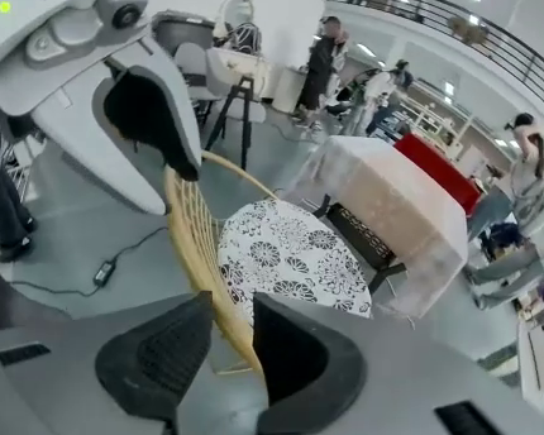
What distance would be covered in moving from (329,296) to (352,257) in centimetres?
16.3

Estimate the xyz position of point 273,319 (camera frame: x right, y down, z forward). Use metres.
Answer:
(0.002, 0.051, 0.092)

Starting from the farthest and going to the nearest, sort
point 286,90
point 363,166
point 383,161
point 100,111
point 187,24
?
point 286,90, point 187,24, point 383,161, point 363,166, point 100,111

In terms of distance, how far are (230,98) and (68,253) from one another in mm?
1290

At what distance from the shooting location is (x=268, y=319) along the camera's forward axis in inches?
3.78

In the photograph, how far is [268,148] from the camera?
2051 mm

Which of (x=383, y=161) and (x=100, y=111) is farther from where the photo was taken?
(x=383, y=161)

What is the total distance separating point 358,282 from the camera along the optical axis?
504 millimetres

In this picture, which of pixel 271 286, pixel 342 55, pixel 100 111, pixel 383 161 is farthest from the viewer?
pixel 342 55

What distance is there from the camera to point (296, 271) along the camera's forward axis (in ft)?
1.601

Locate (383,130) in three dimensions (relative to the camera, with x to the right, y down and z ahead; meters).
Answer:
(2.329, -1.675, 3.495)

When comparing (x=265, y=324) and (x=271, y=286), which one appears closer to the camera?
(x=265, y=324)

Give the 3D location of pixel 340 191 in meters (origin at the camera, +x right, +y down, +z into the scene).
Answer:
(0.262, -0.094, 0.718)

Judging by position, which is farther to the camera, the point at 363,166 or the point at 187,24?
the point at 187,24

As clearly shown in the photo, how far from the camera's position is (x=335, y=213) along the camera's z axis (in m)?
0.941

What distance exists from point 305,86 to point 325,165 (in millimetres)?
2564

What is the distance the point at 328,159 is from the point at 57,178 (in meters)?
1.650

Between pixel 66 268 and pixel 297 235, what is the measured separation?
41.15 inches

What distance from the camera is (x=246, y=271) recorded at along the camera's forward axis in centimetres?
40.3

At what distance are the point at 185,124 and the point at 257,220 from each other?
408mm

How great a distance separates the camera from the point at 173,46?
3.410 feet

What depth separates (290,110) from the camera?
309.5cm

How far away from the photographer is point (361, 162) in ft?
2.062
